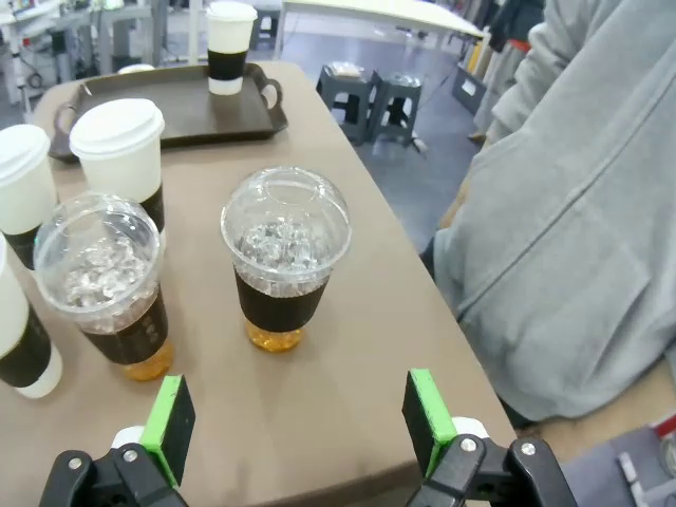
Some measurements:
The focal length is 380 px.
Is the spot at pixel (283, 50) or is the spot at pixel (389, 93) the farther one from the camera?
I'd go with the spot at pixel (283, 50).
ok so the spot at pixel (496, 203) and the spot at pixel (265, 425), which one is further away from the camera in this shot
The spot at pixel (496, 203) is the farther one.
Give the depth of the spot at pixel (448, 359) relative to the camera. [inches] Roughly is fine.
Close to 15 inches.
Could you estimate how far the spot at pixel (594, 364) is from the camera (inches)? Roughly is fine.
The spot at pixel (594, 364) sits about 12 inches away.
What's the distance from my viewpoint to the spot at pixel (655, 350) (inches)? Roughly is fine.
The depth is 11 inches.
